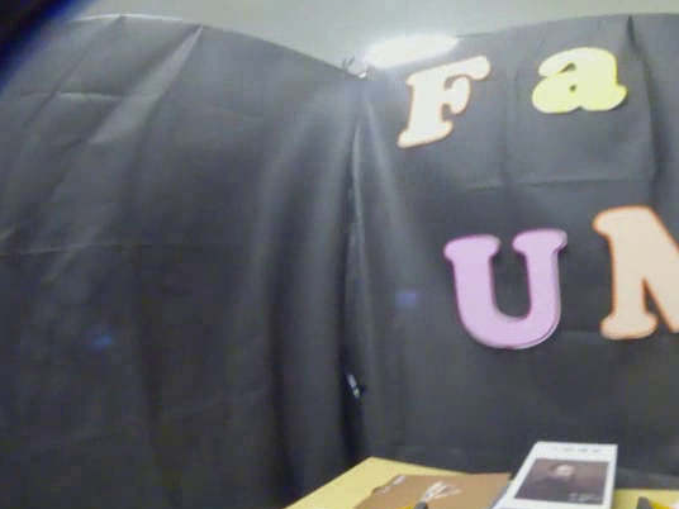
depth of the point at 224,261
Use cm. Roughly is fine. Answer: I'd say 105cm.
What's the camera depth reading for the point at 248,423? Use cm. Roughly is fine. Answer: Depth: 97cm.
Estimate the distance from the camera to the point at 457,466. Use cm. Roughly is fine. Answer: Maybe 97cm.
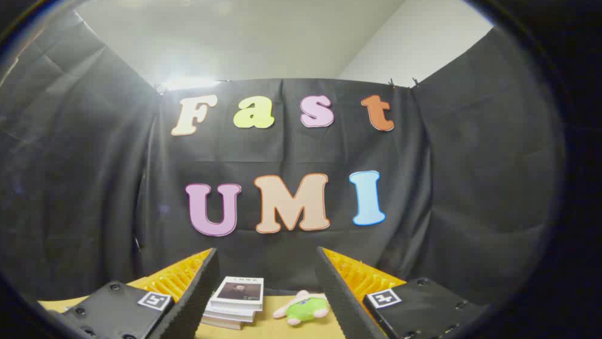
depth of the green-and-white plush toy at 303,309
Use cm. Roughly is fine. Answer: I'd say 46cm.
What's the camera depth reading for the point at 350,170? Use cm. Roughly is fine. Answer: Depth: 107cm.
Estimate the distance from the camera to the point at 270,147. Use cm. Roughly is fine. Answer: Maybe 109cm.
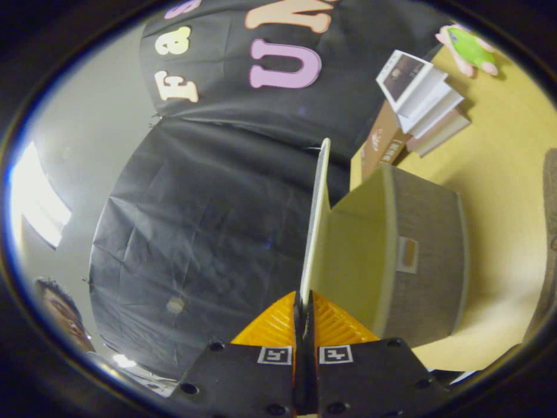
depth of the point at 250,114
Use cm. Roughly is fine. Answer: I'd say 98cm.
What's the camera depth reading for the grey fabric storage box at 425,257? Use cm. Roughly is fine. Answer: Depth: 15cm.
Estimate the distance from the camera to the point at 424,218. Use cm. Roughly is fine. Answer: Maybe 17cm.
